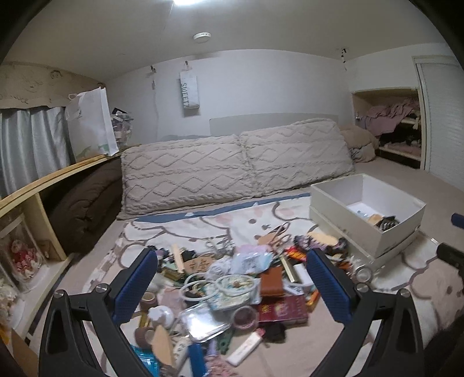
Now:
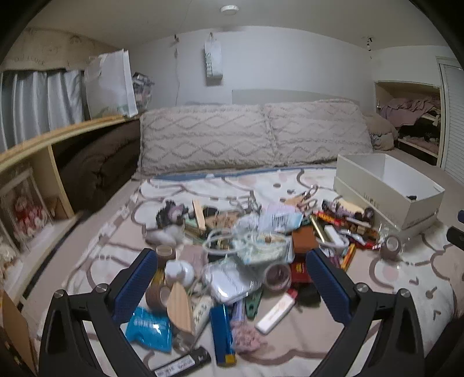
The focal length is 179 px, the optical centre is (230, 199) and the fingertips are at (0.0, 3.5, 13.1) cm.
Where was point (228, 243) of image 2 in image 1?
[202, 288]
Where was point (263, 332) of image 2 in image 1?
[233, 365]
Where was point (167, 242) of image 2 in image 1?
[150, 288]
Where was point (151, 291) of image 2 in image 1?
[139, 332]
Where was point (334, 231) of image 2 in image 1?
[303, 269]
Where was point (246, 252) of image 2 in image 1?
[216, 298]
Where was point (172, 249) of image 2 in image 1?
[154, 295]
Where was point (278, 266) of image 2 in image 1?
[245, 309]
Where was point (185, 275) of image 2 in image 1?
[166, 318]
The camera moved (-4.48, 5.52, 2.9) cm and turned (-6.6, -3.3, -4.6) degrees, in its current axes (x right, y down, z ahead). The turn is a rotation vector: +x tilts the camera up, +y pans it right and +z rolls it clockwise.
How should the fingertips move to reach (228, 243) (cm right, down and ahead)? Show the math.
Match in image 1: (202, 288)
Lens distortion: too large to triangulate
Depth by eye ~ 30.6 cm
Right of the camera ~ -0.3 cm
Down from the camera ~ 7.7 cm
From the fingertips = (right, down, depth) - fingertips = (-0.3, 7.7, 30.6) - (0.0, 3.5, 13.1) = (-0.3, 4.2, 17.5) cm
If I closed now, would that point be between the fingertips? no
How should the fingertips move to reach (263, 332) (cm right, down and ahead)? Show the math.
Match in image 1: (233, 365)
Lens distortion: too large to triangulate
Depth by eye ~ 17.9 cm
Right of the camera ~ 4.2 cm
Down from the camera ~ 17.1 cm
From the fingertips = (right, down, depth) - fingertips = (4.2, 17.1, 17.9) - (0.0, 3.5, 13.1) = (4.2, 13.6, 4.8) cm
If I closed now, would that point be between the fingertips? no
